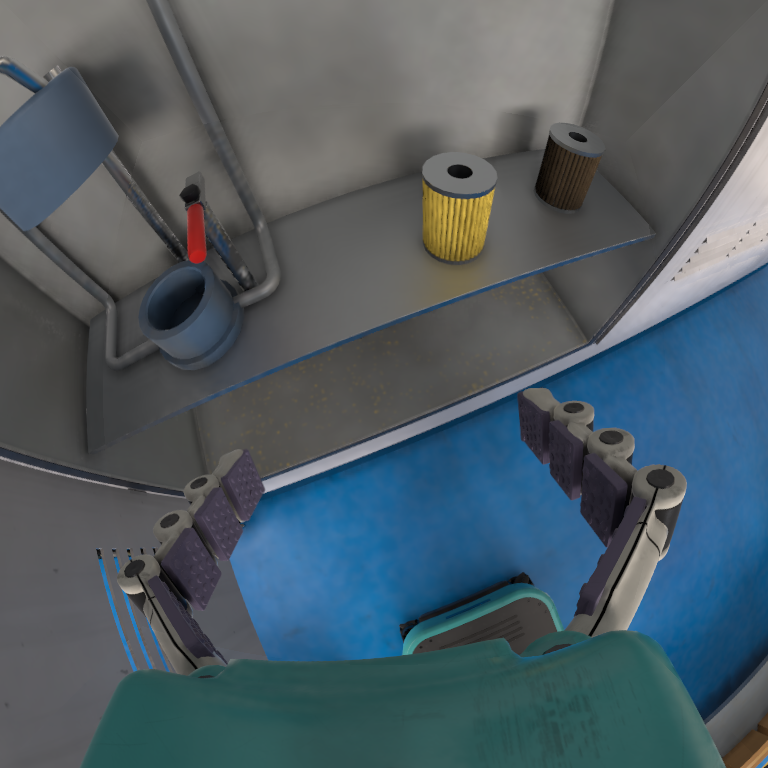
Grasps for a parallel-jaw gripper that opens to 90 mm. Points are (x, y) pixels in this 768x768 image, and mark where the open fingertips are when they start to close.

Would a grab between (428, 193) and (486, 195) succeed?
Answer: No

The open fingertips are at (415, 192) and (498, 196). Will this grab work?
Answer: Yes

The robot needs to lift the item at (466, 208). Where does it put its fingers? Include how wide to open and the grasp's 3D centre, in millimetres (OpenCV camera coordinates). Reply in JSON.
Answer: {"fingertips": [[412, 191], [503, 202]], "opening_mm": 90, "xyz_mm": [72, -183, 311]}

